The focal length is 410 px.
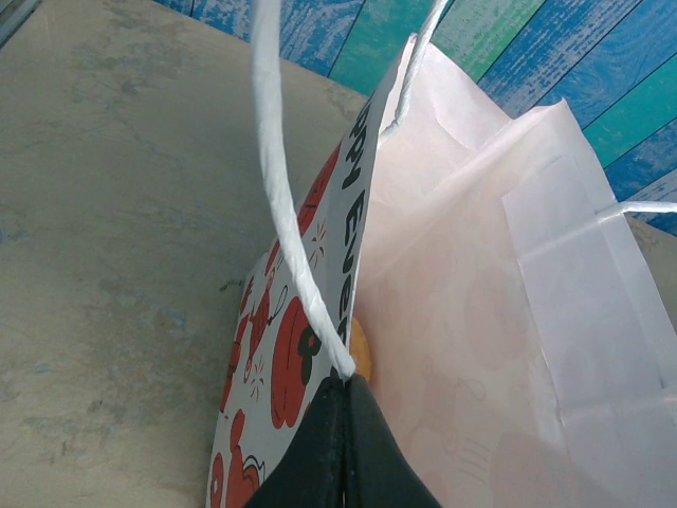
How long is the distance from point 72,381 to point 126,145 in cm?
21.8

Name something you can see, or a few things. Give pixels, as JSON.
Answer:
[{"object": "cord handle", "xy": [277, 191]}, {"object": "bag", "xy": [476, 296]}]

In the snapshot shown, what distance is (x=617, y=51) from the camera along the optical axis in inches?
20.44

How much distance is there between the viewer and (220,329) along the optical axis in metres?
0.348

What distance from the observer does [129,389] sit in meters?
0.301

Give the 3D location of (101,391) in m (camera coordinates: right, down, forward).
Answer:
(-0.172, 0.098, 0.293)

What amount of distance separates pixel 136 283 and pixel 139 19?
327mm

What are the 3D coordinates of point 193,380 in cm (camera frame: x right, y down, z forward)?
(-11.5, 9.8, 32.2)

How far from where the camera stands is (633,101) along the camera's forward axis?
0.574 meters

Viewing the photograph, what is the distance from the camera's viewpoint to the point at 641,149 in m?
0.641

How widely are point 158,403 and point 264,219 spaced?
0.193 metres

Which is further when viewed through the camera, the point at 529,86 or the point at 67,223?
the point at 529,86

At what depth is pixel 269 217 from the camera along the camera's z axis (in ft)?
1.378

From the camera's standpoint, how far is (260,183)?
1.426ft

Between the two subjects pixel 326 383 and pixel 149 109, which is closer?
pixel 326 383

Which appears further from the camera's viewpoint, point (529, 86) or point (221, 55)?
point (529, 86)

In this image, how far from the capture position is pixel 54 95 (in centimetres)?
38.1

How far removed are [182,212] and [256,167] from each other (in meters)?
0.098
